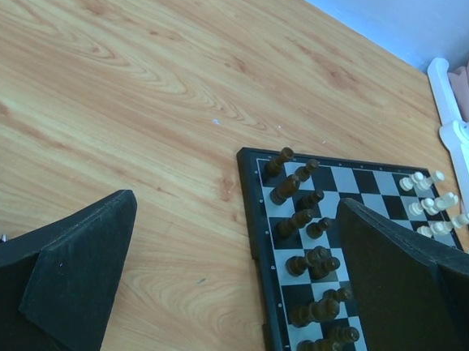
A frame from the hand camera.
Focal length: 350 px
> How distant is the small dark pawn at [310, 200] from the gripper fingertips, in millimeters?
It measures 208 millimeters.
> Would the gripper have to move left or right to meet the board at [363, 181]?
Hmm, right.
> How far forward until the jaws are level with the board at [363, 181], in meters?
That'd be 0.166 meters.
